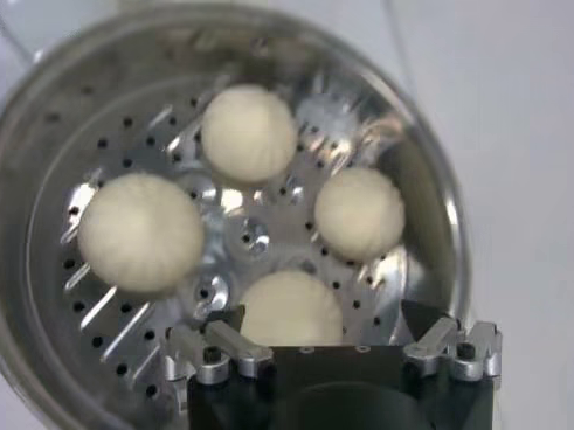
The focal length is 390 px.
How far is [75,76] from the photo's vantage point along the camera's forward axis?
24.1 cm

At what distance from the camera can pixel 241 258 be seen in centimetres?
29.1

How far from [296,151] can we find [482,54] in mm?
315

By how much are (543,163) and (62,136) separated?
1.556 feet

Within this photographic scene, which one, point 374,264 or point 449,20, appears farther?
point 449,20

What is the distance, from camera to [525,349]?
38.5cm

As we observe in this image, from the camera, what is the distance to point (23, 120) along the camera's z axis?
0.215m

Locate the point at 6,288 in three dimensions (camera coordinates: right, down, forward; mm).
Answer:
(-142, 37, 201)

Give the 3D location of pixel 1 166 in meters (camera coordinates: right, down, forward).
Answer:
(-0.145, -0.025, 0.203)

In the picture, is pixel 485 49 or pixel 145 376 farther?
pixel 485 49

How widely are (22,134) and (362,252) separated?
0.232 meters

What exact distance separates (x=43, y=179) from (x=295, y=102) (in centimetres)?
20.0

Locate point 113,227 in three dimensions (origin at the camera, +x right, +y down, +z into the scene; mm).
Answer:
(-101, 7, 231)

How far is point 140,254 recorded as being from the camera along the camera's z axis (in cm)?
23.2

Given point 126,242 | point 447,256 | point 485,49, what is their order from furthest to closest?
point 485,49, point 447,256, point 126,242

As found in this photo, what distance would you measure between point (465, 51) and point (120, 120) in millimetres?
424

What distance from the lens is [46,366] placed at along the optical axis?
0.207 metres

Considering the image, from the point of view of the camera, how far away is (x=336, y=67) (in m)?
0.305

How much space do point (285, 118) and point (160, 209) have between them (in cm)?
11.6

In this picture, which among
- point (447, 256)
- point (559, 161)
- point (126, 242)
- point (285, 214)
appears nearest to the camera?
point (126, 242)

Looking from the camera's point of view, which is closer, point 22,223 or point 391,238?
point 22,223

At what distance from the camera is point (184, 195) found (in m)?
0.259

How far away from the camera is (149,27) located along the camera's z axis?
254 millimetres
